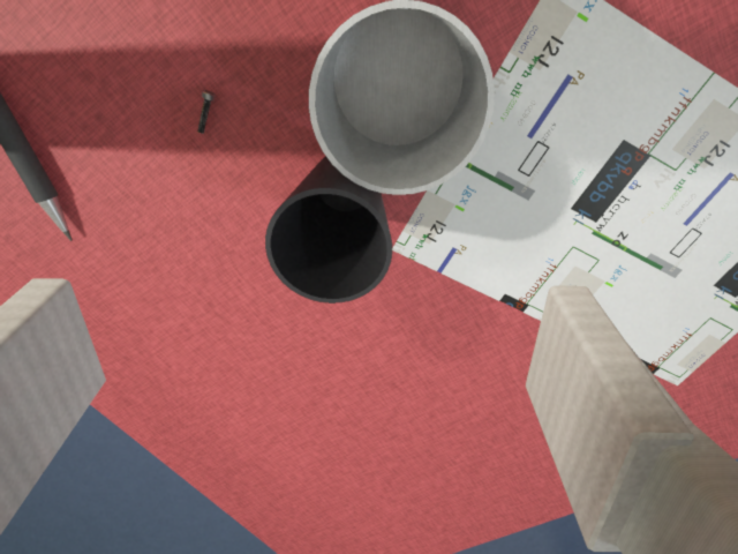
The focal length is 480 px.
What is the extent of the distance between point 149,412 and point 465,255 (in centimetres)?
35.1

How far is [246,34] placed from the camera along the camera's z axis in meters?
0.31

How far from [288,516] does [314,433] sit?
14.4 cm

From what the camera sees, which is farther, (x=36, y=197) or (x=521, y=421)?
(x=521, y=421)

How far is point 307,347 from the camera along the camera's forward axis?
434mm

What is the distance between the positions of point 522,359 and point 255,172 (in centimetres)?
28.0

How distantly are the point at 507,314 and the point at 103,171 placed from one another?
0.34m

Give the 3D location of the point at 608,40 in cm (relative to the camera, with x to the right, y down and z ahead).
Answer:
(15.2, -14.9, 30.3)

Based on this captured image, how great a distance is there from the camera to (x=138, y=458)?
1704 mm

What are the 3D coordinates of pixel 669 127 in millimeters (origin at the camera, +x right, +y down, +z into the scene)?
(206, -102, 327)

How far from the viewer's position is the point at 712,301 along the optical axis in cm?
39.4

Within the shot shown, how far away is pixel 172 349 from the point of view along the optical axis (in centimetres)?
44.1

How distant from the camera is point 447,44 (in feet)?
1.00

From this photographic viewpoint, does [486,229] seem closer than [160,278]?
Yes

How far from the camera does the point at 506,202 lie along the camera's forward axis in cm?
35.8

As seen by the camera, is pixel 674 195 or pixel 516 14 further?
pixel 674 195

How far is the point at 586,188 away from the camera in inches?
13.80
